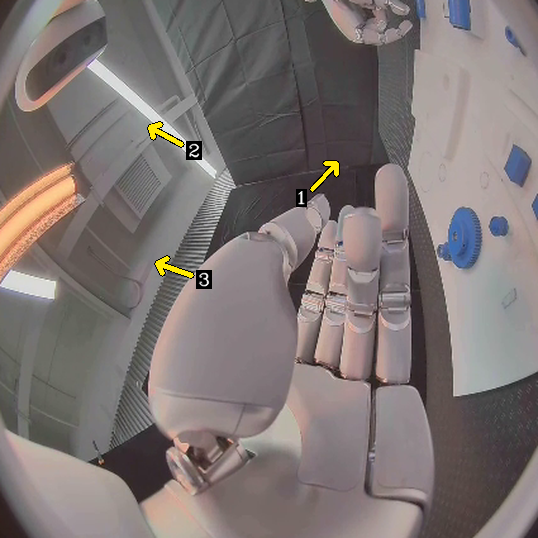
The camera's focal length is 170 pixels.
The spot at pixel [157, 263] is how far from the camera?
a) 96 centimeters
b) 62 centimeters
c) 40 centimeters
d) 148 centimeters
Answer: d) 148 centimeters
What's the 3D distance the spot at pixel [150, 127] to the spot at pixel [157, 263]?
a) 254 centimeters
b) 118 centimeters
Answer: b) 118 centimeters
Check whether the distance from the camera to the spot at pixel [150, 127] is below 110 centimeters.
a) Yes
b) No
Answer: b) No
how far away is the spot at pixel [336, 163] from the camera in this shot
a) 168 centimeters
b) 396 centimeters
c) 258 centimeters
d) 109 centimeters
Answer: d) 109 centimeters
